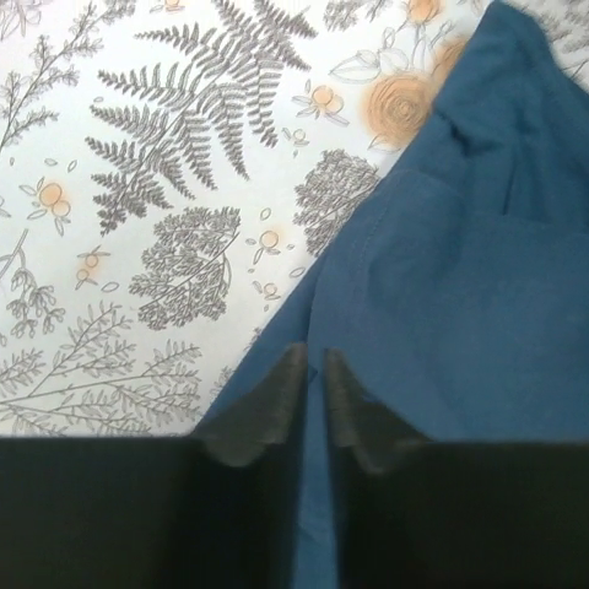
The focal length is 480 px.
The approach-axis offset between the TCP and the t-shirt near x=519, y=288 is 3 inches.
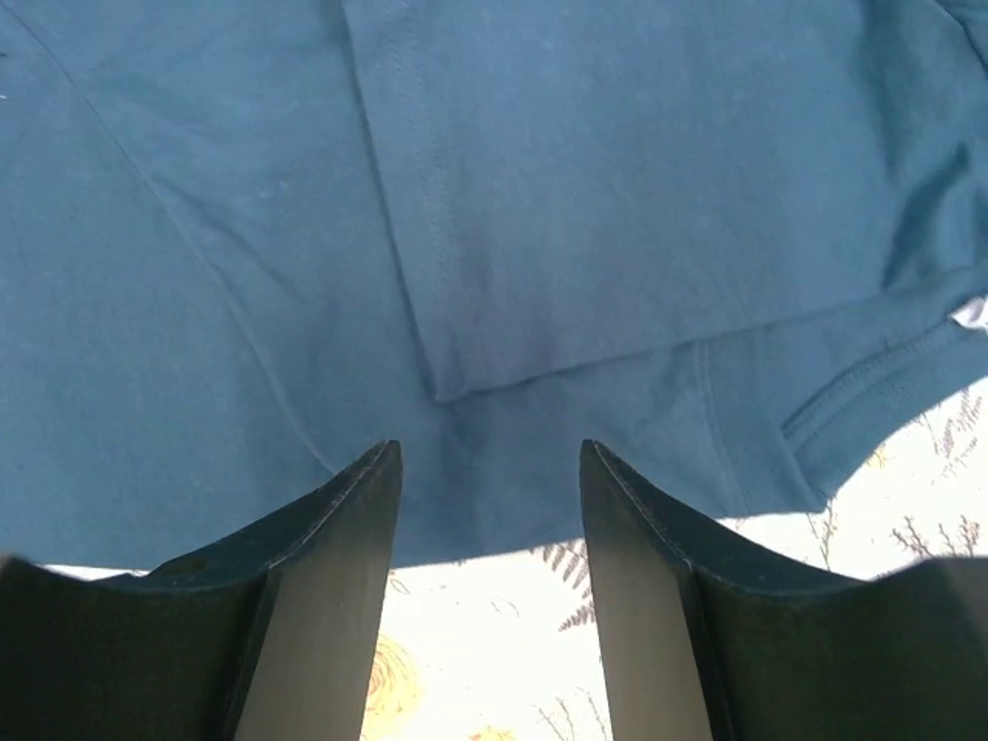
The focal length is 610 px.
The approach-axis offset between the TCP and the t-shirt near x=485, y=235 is 3 inches.
